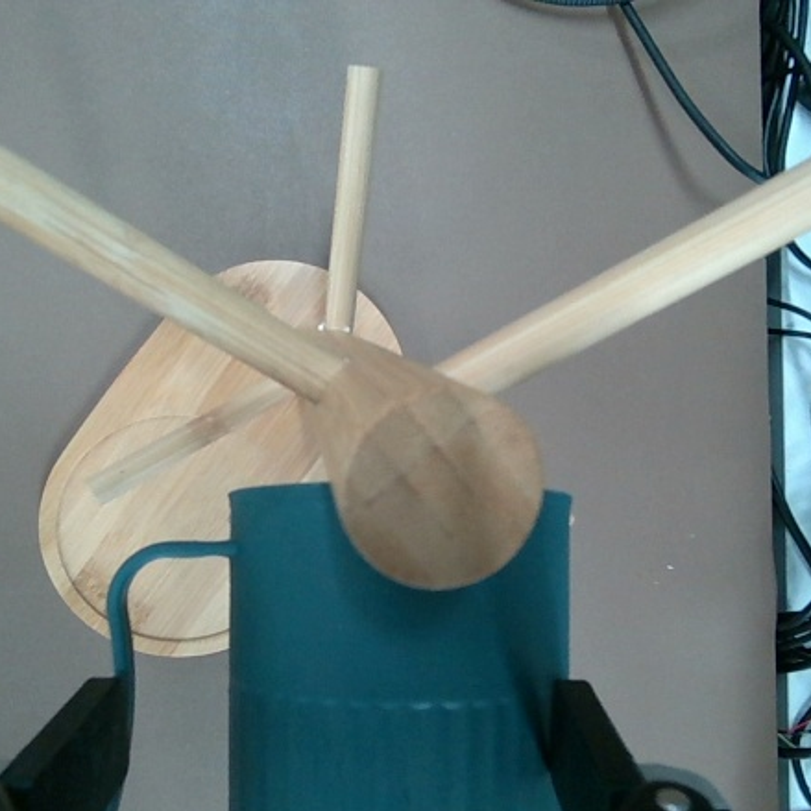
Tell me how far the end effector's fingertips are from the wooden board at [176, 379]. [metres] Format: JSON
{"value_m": 0.227}
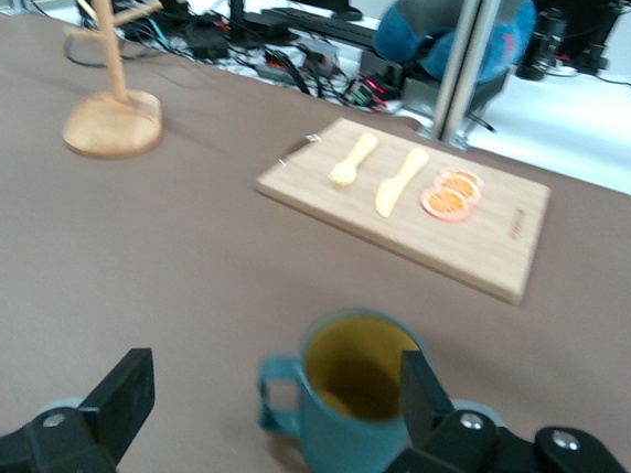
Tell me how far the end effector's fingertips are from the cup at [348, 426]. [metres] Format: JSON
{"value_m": 0.092}
